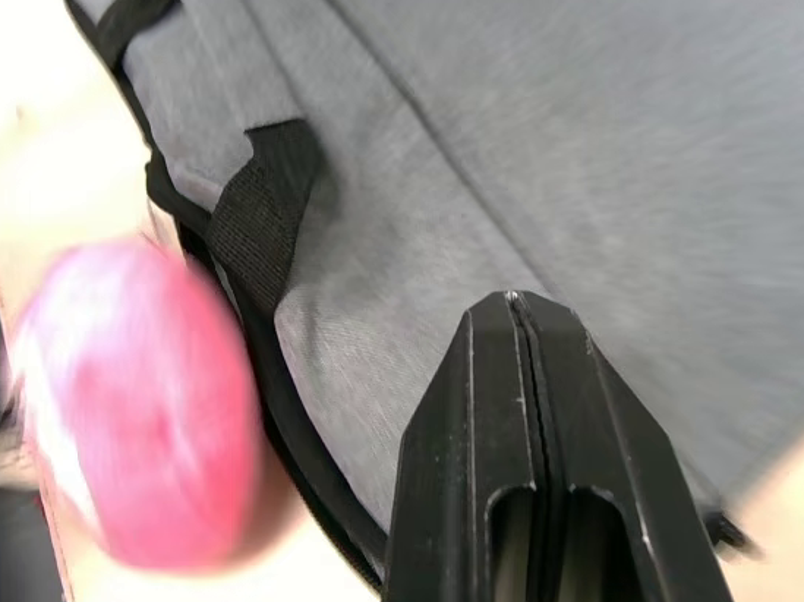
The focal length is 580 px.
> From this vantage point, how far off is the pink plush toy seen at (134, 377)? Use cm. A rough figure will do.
About 12 centimetres from the camera.
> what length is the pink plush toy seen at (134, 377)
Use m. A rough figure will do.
Roughly 0.08 metres.
